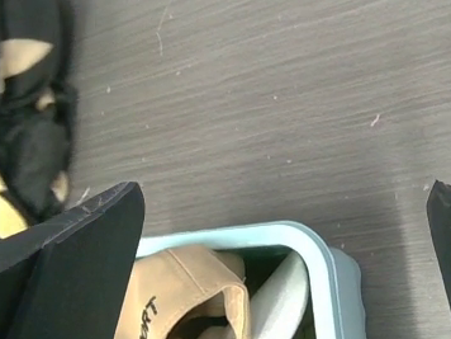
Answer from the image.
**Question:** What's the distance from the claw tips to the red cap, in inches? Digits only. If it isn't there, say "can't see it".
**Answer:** can't see it

**Question:** The distance from the gripper fingertips to the pale blue basket @ (327, 269) is what, in inches? Digits only. If it isn't there, say "can't see it".
**Answer:** 5.8

**Question:** Left or right of the gripper: the tan cap @ (165, 314)? If it isn't there, say "can't see it".
**Answer:** left

